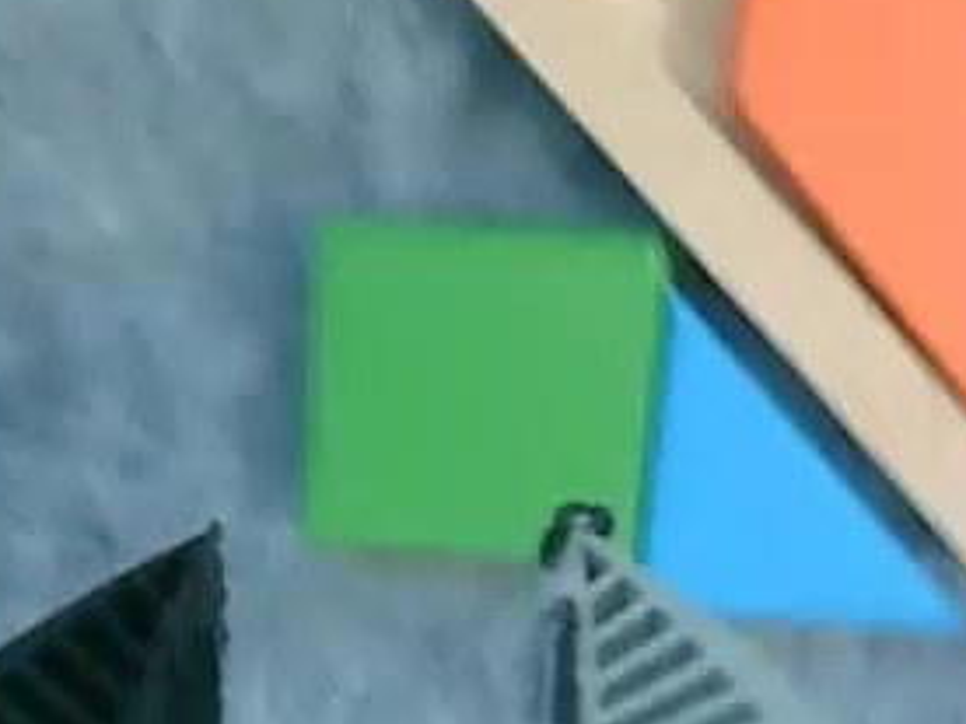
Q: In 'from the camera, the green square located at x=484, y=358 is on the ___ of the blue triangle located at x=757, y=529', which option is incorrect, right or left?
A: right
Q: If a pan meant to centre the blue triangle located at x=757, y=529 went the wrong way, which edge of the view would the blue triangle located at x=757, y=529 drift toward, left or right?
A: right
